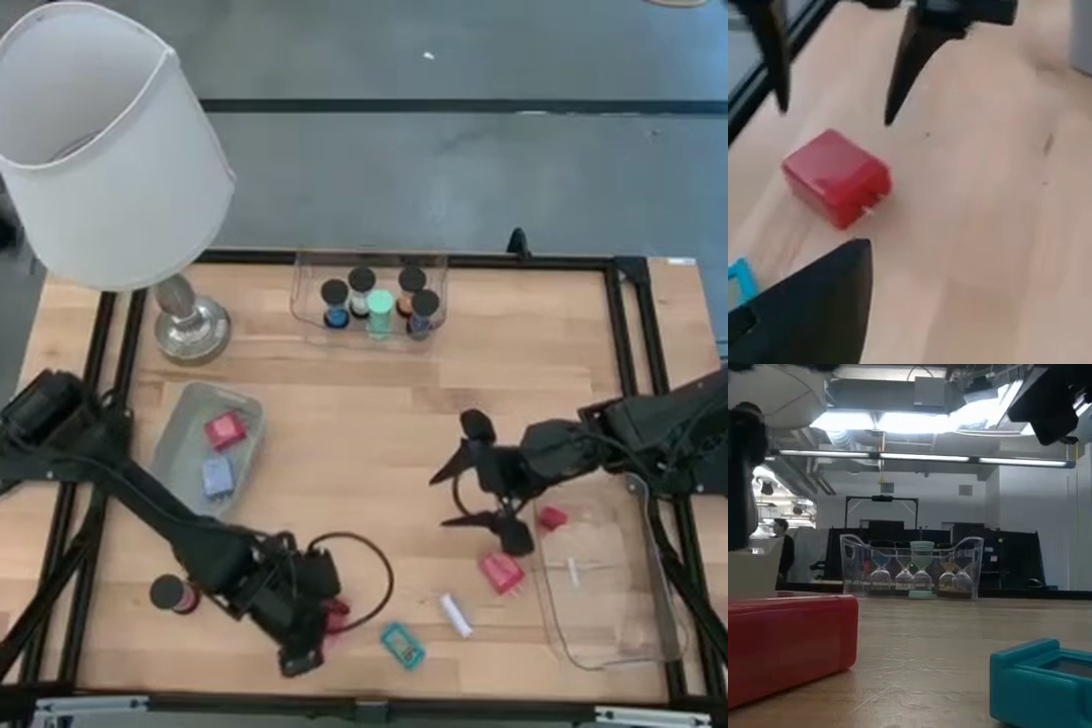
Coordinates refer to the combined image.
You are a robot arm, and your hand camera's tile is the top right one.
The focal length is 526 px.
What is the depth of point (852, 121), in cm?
40.4
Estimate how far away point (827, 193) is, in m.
0.32
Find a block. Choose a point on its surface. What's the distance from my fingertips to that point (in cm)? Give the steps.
Where the fingertips would meet: pixel (1006, 263), depth ~ 10.9 cm
Block: pixel (834, 176), depth ~ 33.2 cm
Ahead = object depth - fingertip depth = 33.2 - 10.9 = 22.3 cm
Right of the fingertips ~ -8.7 cm
Down from the fingertips ~ -1.7 cm
Total distance = sqrt(ahead**2 + right**2 + down**2) = sqrt(22.3**2 + (-8.7)**2 + (-1.7)**2) = 24.0 cm
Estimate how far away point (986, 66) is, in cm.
44.2
